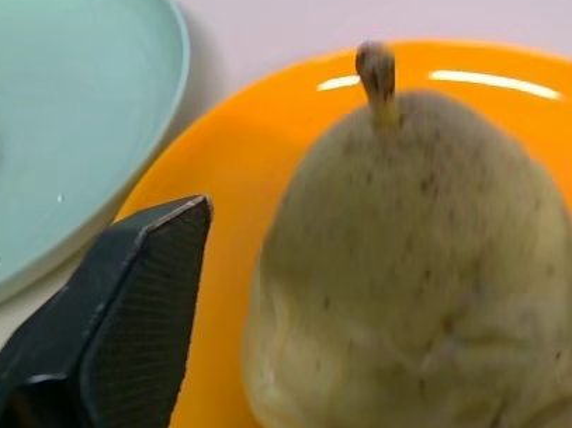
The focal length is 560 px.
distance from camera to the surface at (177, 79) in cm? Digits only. 19.5
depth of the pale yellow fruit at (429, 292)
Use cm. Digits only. 8.4
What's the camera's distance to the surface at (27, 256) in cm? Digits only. 16.7
